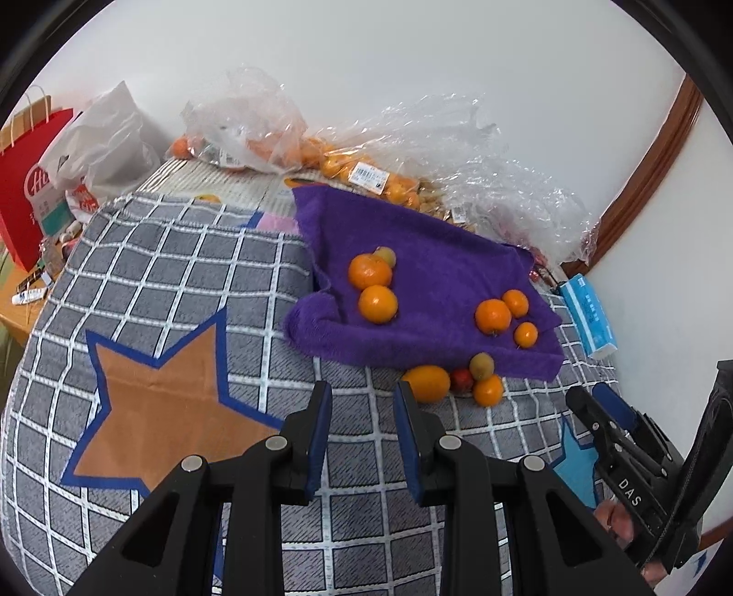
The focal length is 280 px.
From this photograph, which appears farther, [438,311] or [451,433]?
[438,311]

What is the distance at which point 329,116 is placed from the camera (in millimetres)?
381

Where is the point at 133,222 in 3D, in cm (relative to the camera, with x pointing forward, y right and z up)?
(21.6, -24.7, 10.3)

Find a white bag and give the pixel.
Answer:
(106, 142)

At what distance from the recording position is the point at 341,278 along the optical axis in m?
0.276

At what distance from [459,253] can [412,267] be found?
0.364 ft

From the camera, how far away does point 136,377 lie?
150 millimetres

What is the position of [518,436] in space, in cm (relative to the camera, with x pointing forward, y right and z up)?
(24.4, 16.4, -12.3)

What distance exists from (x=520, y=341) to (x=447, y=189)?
10.47 inches

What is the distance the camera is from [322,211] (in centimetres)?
28.7

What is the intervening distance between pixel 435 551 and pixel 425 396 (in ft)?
0.425

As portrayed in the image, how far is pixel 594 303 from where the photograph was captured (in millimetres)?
394

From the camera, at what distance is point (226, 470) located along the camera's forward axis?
0.068 metres

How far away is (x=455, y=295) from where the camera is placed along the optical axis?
329mm

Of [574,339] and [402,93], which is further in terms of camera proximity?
[574,339]

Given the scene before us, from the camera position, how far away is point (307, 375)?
8.09 inches

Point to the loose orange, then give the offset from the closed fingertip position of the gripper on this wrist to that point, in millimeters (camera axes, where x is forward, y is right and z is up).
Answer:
(426, 383), offset (87, 52, -17)

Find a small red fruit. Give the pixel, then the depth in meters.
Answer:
(462, 379), 0.240 meters

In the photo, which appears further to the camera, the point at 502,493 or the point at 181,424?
the point at 181,424

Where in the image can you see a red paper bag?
[28,184]

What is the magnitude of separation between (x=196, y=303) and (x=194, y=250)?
6.8 centimetres
